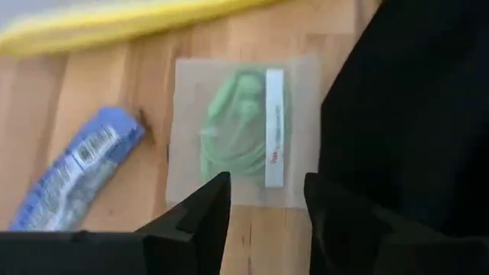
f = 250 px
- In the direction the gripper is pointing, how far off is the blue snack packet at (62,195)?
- 37 mm
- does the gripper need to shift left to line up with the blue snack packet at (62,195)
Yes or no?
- Yes
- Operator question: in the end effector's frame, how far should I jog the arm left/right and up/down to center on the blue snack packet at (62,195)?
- 126 mm left; 32 mm down
